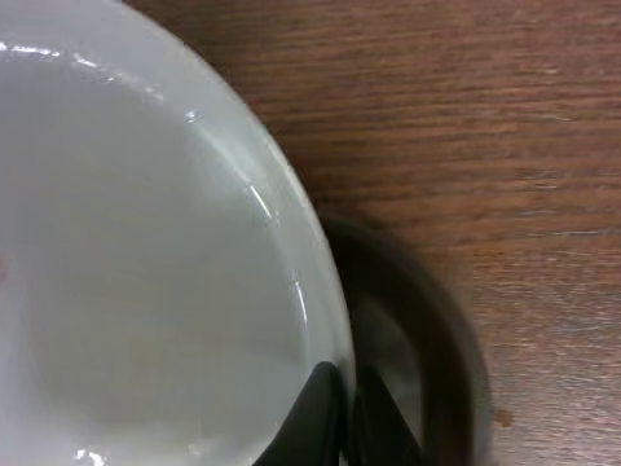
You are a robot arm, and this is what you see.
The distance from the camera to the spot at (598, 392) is 10.6 cm.
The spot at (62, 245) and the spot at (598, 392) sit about 16.0 cm from each other.
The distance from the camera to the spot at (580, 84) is 11.2 cm.
